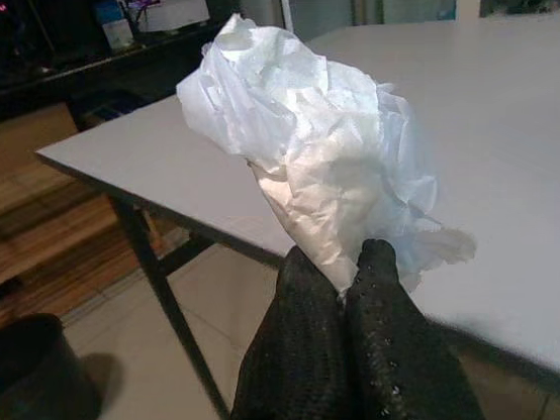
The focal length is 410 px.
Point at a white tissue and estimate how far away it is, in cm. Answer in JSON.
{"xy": [325, 136], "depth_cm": 8.4}
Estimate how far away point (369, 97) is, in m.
0.090
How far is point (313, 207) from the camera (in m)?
0.083
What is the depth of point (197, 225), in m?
0.317
